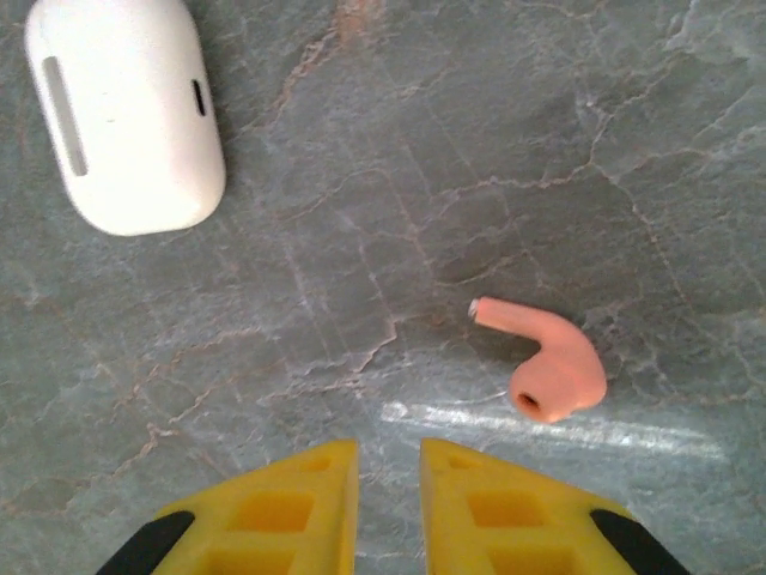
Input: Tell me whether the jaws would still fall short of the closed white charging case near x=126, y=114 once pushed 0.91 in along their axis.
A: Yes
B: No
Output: A: Yes
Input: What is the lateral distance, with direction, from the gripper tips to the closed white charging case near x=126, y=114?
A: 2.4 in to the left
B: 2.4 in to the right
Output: A: 2.4 in to the left
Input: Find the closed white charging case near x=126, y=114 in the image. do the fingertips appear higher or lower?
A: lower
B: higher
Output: A: lower
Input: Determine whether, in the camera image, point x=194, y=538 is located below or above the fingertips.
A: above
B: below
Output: B: below
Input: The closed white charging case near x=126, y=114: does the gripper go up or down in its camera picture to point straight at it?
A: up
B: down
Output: A: up
